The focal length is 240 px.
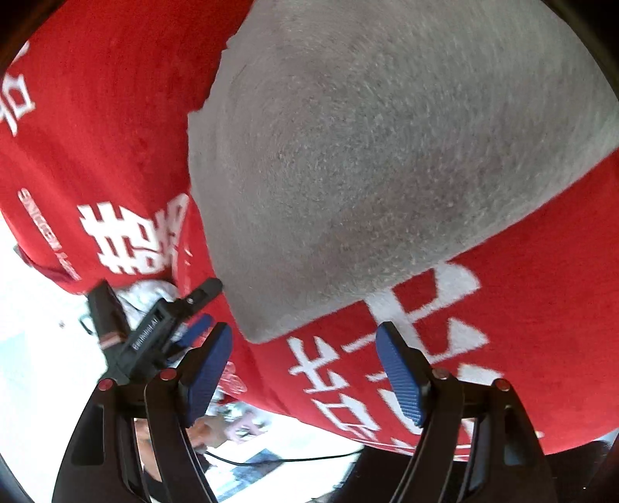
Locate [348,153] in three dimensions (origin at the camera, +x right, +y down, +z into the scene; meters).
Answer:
(0.019, -0.050, 0.102)

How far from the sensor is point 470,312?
83mm

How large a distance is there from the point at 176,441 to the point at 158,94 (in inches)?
12.95

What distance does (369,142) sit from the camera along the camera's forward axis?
0.09 meters

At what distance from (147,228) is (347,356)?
19.32 inches

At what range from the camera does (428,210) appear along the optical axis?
3.22 inches

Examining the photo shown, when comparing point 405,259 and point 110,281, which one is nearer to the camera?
point 405,259

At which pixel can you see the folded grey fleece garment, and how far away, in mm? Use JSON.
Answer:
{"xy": [387, 155], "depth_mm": 88}

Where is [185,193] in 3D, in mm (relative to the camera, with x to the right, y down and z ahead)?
(-265, -149, 461)

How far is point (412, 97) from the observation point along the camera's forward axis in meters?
0.07

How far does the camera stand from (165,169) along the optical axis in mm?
330

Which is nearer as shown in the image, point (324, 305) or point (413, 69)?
point (413, 69)

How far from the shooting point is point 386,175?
0.299ft

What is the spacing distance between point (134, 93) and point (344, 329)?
33.3cm

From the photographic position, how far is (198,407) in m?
0.07

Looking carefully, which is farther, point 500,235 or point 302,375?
point 302,375

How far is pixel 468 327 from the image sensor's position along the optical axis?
0.279 ft

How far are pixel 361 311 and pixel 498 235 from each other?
0.09 m
